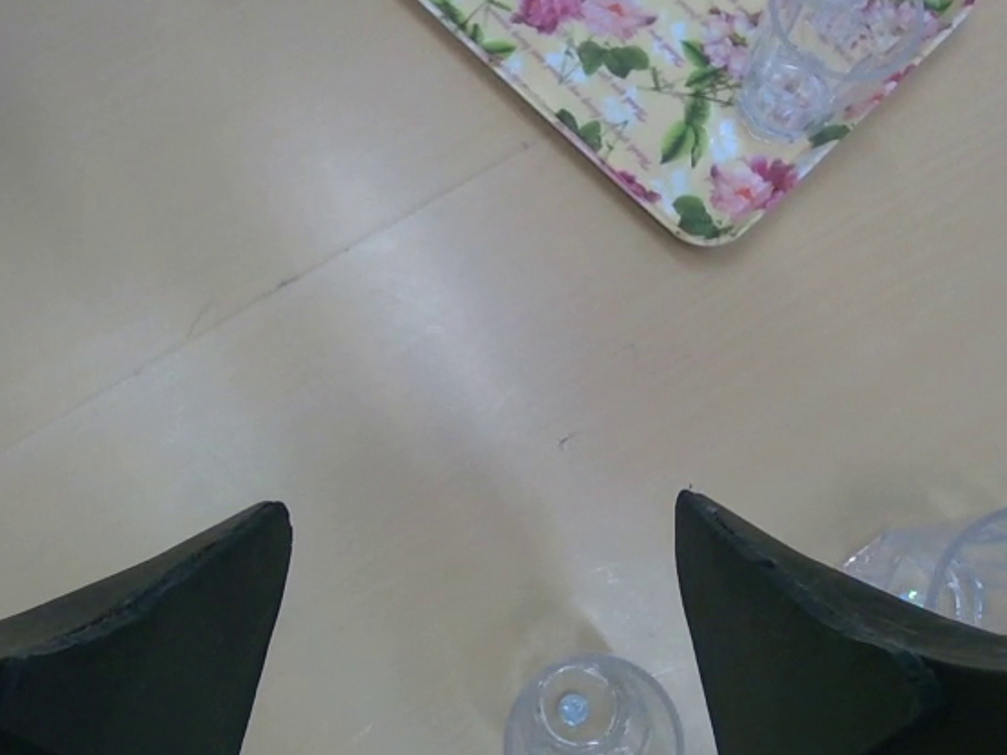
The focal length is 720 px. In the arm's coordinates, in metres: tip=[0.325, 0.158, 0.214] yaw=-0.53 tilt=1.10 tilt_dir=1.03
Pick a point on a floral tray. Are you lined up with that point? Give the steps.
Floral tray: at (634, 66)
Going straight down, the gripper lands at: (492, 552)
Gap right in the picture ≈ 0.075 m
Gap up in the picture ≈ 0.243 m
Picture right, in the arm's axes = (cos(yaw), sin(yaw)) = (cos(-0.53), sin(-0.53)) = (0.863, -0.506)
Picture up, in the arm's axes = (-sin(yaw), cos(yaw)) = (0.506, 0.863)
Move = gap right · picture right + gap up · picture up = 0.075 · (0.863, -0.506) + 0.243 · (0.506, 0.863) = (0.188, 0.172) m
New position = tip + move = (0.325, 0.158) + (0.188, 0.172) = (0.513, 0.330) m
Distance to move = √(0.188² + 0.172²) = 0.255 m
Lined up (within 0.02 m)? 0.255 ≥ 0.02, so no
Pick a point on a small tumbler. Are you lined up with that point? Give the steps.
Small tumbler: at (835, 35)
Going straight down, the gripper lands at: (492, 552)
Gap right in the picture ≈ 0.181 m
Gap up in the picture ≈ 0.260 m
Picture right, in the arm's axes = (cos(yaw), sin(yaw)) = (cos(-0.53), sin(-0.53)) = (0.863, -0.506)
Picture up, in the arm's axes = (-sin(yaw), cos(yaw)) = (0.506, 0.863)
Move = gap right · picture right + gap up · picture up = 0.181 · (0.863, -0.506) + 0.260 · (0.506, 0.863) = (0.288, 0.133) m
New position = tip + move = (0.325, 0.158) + (0.288, 0.133) = (0.613, 0.291) m
Distance to move = √(0.288² + 0.133²) = 0.317 m
Lined up (within 0.02 m)? 0.317 ≥ 0.02, so no
